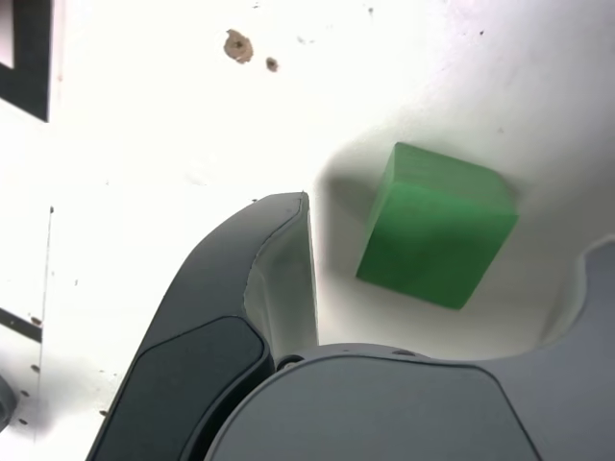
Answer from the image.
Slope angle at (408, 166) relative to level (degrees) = 88
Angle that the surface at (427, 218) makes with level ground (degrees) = 4
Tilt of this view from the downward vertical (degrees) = 33
